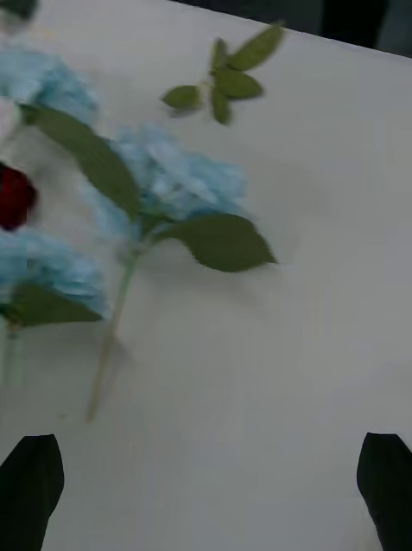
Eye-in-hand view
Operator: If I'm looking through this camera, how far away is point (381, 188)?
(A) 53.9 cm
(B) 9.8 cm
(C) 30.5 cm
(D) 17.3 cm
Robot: (C) 30.5 cm
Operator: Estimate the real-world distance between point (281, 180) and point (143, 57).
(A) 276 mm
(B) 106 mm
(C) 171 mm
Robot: (A) 276 mm
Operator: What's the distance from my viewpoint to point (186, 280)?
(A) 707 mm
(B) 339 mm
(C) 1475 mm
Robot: (B) 339 mm
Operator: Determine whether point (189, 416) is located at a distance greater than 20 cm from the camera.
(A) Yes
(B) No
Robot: (A) Yes
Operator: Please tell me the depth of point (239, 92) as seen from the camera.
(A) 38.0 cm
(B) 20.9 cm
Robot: (A) 38.0 cm
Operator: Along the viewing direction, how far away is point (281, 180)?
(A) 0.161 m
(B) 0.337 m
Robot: (B) 0.337 m
